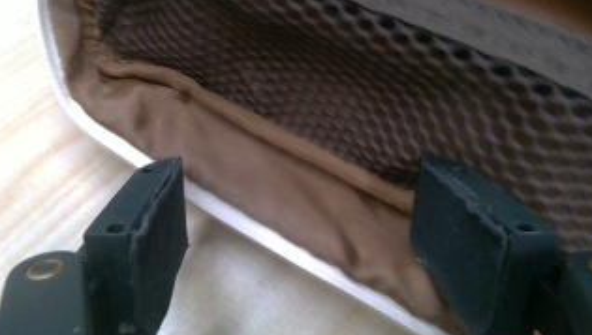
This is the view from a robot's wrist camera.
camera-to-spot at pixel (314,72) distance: 9.5 centimetres
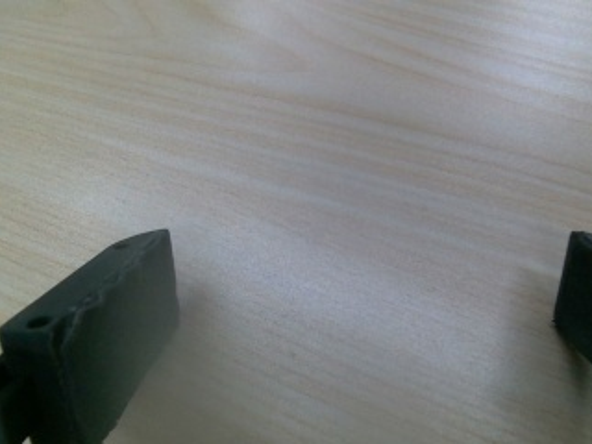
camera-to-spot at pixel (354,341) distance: 10.0 centimetres
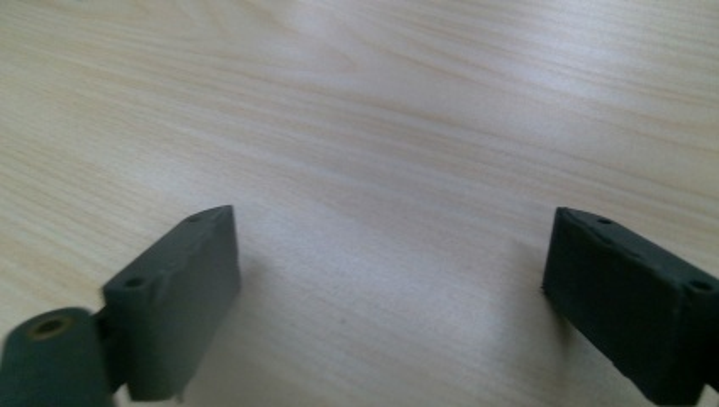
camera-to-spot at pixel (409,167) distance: 12.7 centimetres
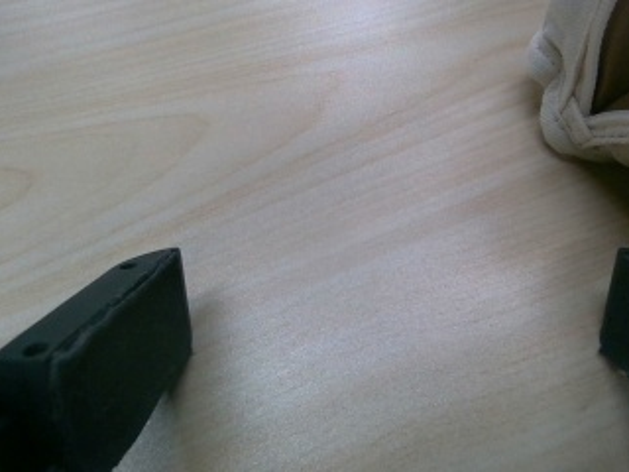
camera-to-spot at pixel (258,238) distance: 11.4 centimetres
